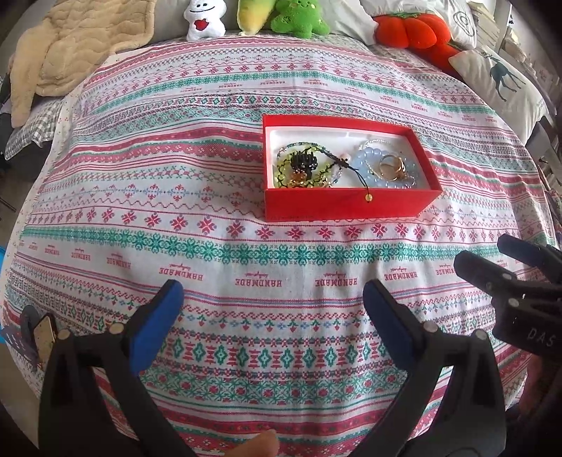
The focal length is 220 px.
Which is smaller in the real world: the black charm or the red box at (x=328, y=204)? black charm
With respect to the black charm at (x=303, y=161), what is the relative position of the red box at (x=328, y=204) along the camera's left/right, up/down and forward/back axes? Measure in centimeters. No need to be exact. right 2, down 4 and forward 0
